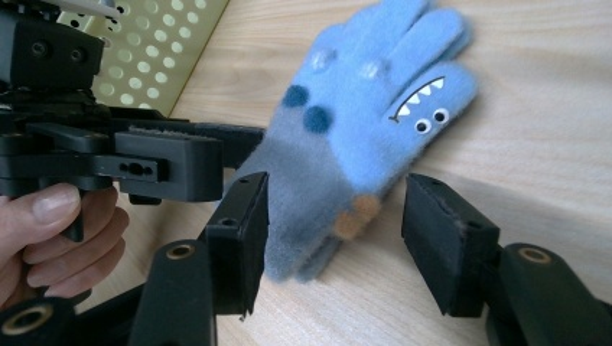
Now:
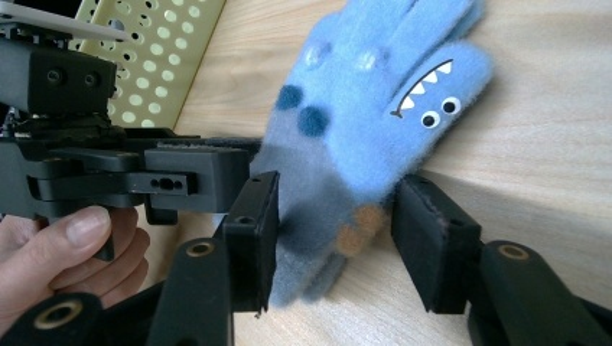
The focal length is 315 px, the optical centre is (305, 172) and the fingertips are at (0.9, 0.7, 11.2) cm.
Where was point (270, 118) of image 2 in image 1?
[275, 114]
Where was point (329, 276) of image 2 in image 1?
[322, 258]
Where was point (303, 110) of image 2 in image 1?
[310, 109]
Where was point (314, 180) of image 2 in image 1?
[315, 171]
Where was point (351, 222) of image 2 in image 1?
[349, 209]
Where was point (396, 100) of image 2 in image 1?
[394, 107]
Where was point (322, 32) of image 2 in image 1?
[328, 40]
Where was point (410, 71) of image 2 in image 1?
[407, 83]
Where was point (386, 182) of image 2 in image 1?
[382, 176]
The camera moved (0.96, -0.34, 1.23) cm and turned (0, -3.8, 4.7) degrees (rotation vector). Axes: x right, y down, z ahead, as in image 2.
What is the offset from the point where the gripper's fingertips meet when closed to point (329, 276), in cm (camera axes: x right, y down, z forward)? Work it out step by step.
Same point in image 1: (322, 258)
Lens distortion: small
With the camera's turn undone = (322, 258) rotated by (0, 3.8, -4.7) degrees = (350, 256)
Shift in x = 350 - 329 = 21 px
Pixels from centre = 350 - 305 = 45 px
Depth = (focal length * move right - pixels from centre * move ahead) / shift = (315 * 0.96 - 45 * 1.23) / 21 = (302.4 - 55.35) / 21 = 247.05 / 21 = 11.8 cm
Right of the camera = (x - centre x) * depth / focal length = (329 - 305) * 11.8 / 315 = 0.9 cm
Down from the camera = (y - centre y) * depth / focal length = (276 - 172) * 11.8 / 315 = 3.9 cm
Offset = (right, down, depth) - fingertips = (0.9, 3.9, 11.8) - (0.9, 0.7, 11.2) = (0.0, 3.2, 0.6) cm
Between the fingers? no
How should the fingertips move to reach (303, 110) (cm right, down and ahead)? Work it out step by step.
Same point in image 1: (310, 109)
Lens distortion: small
With the camera's turn undone = (310, 109) rotated by (0, 3.8, -4.7) degrees = (326, 108)
Shift in x = 326 - 303 = 23 px
Pixels from centre = 326 - 305 = 21 px
Depth = (focal length * move right - pixels from centre * move ahead) / shift = (315 * 0.96 - 21 * 1.23) / 23 = (302.4 - 25.83) / 23 = 276.57 / 23 = 12.0 cm
Right of the camera = (x - centre x) * depth / focal length = (303 - 305) * 12.0 / 315 = -0.1 cm
Down from the camera = (y - centre y) * depth / focal length = (110 - 172) * 12.0 / 315 = -2.4 cm
Offset = (right, down, depth) - fingertips = (-0.1, -2.4, 12.0) - (0.9, 0.7, 11.2) = (-1.0, -3.1, 0.8) cm
Between the fingers? no
